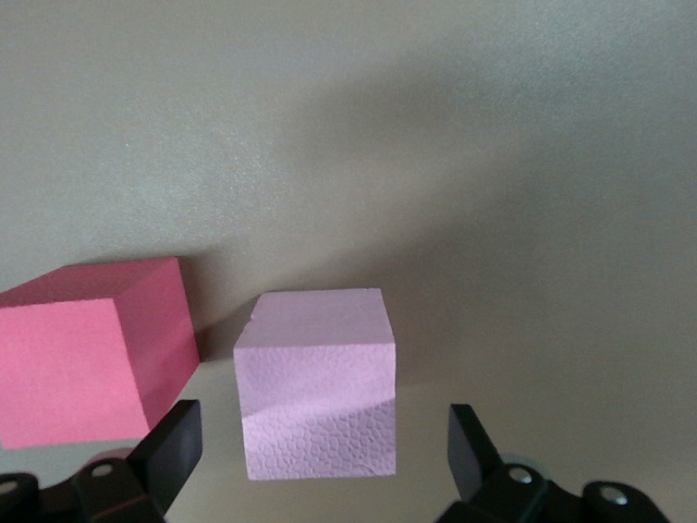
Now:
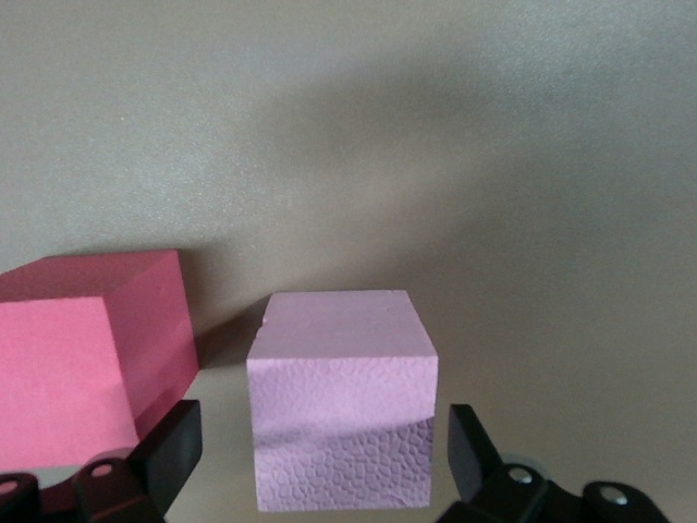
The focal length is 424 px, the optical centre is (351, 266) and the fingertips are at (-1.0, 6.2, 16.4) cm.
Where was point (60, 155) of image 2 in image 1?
[75, 177]
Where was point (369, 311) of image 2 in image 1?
[344, 306]
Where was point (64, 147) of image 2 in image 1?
[78, 171]
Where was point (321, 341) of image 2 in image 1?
[298, 333]
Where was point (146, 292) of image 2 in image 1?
[151, 294]
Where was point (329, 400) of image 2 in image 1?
[304, 383]
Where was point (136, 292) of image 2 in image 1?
[142, 294]
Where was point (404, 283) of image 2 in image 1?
[378, 282]
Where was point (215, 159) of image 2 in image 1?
[208, 177]
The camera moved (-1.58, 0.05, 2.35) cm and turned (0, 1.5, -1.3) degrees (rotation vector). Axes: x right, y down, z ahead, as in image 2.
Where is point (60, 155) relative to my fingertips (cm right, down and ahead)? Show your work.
In image 1: (75, 177)
Lens distortion: small
Without the rotation = (75, 177) rotated by (0, -1.5, 1.3) degrees = (61, 169)
Shift in y = 169 − 155 = 14 px
Pixels from centre = 169 − 266 = -97 px
Depth = (focal length × move down − pixels from centre × move ahead) ÷ shift = (424 × 0.05 − (-97) × 2.35) ÷ 14 = (21.2 − (-227.95)) ÷ 14 = 249.15 ÷ 14 = 17.8 cm
Right of the camera ≈ -12.4 cm
Down from the camera ≈ -4.7 cm
From the fingertips = (right, down, depth) − fingertips = (-12.4, -4.7, 17.8) − (-1.0, 6.2, 16.4) = (-11.4, -10.9, 1.4) cm
Would the fingertips close on that exact spot? no
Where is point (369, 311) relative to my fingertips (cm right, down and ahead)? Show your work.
In image 1: (344, 306)
Lens distortion: small
Without the rotation = (344, 306) rotated by (0, -1.5, 1.3) degrees = (332, 306)
Shift in x = 332 − 369 = -37 px
Pixels from centre = 332 − 351 = -19 px
Depth = (focal length × move right − pixels from centre × move ahead) ÷ shift = (424 × (-1.58) − (-19) × 2.35) ÷ (-37) = (-669.92 − (-44.65)) ÷ (-37) = -625.27 ÷ (-37) = 16.9 cm
Right of the camera = (x − centre x) × depth ÷ focal length = (369 − 351) × 16.9 ÷ 424 = 0.7 cm
Down from the camera = (y − centre y) × depth ÷ focal length = (311 − 266) × 16.9 ÷ 424 = 1.8 cm
From the fingertips = (right, down, depth) − fingertips = (0.7, 1.8, 16.9) − (-1.0, 6.2, 16.4) = (1.7, -4.4, 0.5) cm
Would the fingertips close on that exact spot? no
